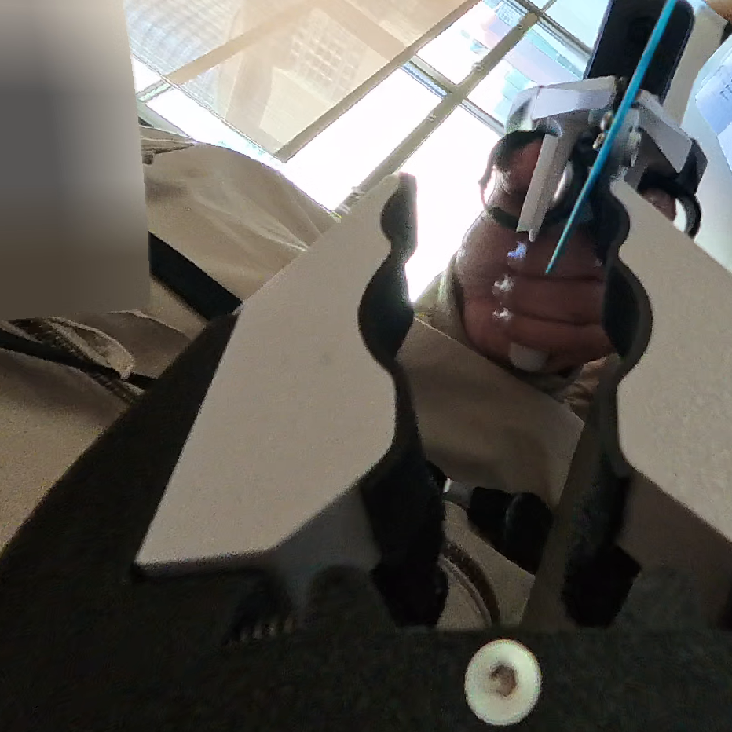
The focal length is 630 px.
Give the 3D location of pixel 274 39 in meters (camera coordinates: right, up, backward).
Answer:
(-0.341, 1.264, -2.381)

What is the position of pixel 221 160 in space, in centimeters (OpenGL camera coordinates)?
(-7.6, 11.7, -36.1)

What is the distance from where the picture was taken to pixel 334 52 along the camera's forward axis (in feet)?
8.127

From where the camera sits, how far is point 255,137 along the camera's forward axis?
2.234 meters

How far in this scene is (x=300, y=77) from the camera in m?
2.371

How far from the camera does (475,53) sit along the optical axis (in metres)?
3.099

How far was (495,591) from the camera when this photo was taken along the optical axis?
279 millimetres

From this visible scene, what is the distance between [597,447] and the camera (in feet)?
0.978

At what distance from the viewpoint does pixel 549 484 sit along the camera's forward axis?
1.034 feet

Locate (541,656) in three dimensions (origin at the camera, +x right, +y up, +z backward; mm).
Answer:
(15, -23, -55)

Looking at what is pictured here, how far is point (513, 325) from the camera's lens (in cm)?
29.0

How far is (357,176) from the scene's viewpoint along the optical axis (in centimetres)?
245.3
